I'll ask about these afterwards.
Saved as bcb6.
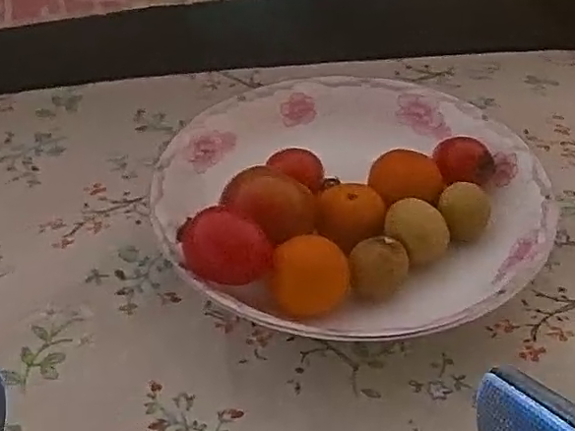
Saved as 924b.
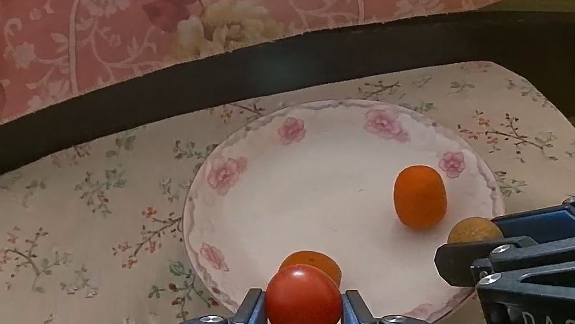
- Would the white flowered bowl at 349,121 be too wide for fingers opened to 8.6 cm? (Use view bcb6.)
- Yes.
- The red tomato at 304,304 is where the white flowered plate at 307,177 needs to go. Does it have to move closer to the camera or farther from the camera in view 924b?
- Closer.
